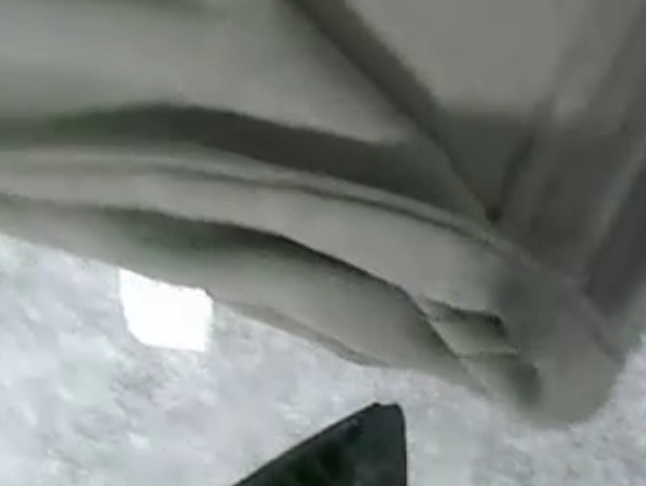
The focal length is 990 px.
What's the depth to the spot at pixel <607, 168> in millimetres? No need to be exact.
Approx. 164 mm

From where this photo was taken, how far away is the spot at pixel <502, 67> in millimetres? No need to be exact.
Approx. 160 mm

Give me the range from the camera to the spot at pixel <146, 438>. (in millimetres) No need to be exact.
Approx. 209 mm

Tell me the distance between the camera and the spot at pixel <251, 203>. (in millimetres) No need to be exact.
Approx. 173 mm

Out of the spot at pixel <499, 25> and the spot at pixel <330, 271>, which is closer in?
The spot at pixel <499, 25>

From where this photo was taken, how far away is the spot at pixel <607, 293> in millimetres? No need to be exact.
Approx. 175 mm

